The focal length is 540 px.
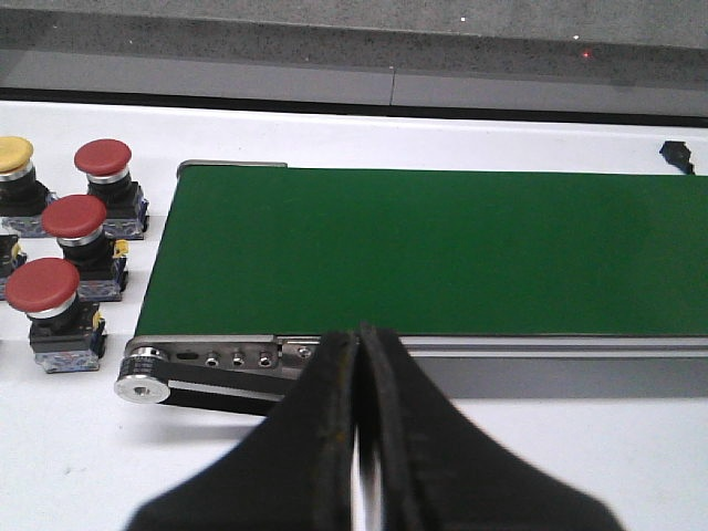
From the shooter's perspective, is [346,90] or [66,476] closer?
[66,476]

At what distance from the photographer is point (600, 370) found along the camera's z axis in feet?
1.24

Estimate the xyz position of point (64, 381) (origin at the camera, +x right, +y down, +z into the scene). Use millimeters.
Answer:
(-185, 89, 348)

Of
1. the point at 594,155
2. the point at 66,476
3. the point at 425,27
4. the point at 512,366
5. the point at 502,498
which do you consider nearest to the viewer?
the point at 502,498

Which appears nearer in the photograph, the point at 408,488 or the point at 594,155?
the point at 408,488

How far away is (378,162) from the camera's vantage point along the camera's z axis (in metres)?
0.53

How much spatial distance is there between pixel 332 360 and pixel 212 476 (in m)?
0.04

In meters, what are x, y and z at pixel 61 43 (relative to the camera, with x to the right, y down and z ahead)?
(-0.279, -0.188, 0.521)

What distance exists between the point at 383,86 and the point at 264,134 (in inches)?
5.21

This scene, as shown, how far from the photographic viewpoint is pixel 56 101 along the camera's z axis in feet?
1.84

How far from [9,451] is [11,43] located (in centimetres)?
39.2

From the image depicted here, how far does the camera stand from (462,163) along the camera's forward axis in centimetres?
53.5

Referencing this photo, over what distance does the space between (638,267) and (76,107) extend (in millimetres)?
530

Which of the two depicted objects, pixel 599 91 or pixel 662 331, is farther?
pixel 599 91

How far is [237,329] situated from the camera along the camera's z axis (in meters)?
0.30

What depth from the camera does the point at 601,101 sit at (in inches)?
23.22

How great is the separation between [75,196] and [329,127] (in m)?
0.27

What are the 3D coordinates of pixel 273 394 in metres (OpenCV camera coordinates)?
(-0.044, 0.083, 0.295)

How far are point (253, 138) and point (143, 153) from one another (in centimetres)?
10.4

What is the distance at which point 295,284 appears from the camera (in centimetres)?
32.6

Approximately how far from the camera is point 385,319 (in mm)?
313

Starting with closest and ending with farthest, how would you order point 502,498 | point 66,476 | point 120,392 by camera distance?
1. point 502,498
2. point 120,392
3. point 66,476

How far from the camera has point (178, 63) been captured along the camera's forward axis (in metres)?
0.54
